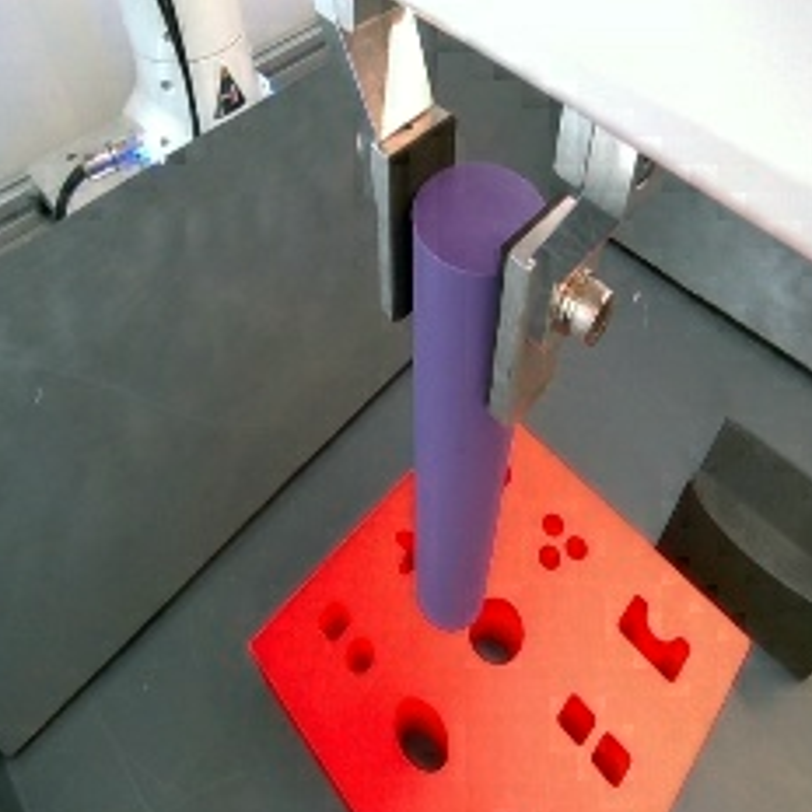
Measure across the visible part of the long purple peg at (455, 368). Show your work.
Physical size ≈ 15.5 cm
Opposite edges: (421, 607), (485, 164)
Size in the image = √((485 - 421)² + (607 - 164)²) = 448 px
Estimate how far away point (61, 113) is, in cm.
64.1
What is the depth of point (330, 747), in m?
0.32
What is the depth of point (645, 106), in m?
0.07
